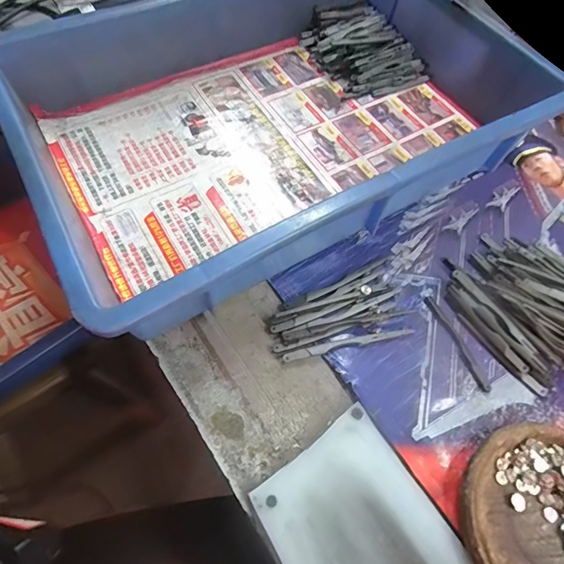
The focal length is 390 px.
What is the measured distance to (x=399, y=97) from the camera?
427 millimetres

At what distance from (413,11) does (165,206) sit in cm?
35.0

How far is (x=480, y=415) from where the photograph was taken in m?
0.28

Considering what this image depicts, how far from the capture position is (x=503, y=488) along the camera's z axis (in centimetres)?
25.3

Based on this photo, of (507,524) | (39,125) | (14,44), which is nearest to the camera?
(507,524)

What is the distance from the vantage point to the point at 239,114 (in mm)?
398

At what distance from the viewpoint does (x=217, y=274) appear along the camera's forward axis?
233 millimetres

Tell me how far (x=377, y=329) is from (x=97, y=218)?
0.808 feet

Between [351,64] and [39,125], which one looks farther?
[351,64]

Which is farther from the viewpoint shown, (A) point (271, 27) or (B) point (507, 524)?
(A) point (271, 27)

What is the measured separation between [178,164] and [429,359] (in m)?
0.28

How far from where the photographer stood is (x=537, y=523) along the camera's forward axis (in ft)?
0.81

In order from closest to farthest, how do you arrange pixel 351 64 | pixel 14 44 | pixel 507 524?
pixel 507 524, pixel 14 44, pixel 351 64

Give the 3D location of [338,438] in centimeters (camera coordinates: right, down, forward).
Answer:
(3.7, 10.2, 26.1)

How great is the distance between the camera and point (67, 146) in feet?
1.20

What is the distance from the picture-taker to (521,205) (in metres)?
0.37

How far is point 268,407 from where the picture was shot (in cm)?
27.7

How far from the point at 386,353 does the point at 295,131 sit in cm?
23.5

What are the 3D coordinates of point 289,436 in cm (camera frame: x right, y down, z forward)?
(0.5, 10.3, 26.9)

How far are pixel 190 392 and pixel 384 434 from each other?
13.4cm

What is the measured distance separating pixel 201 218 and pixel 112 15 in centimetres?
20.9

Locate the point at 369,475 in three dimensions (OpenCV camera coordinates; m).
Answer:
(0.055, 0.121, 0.251)

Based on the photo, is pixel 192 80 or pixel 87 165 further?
pixel 192 80
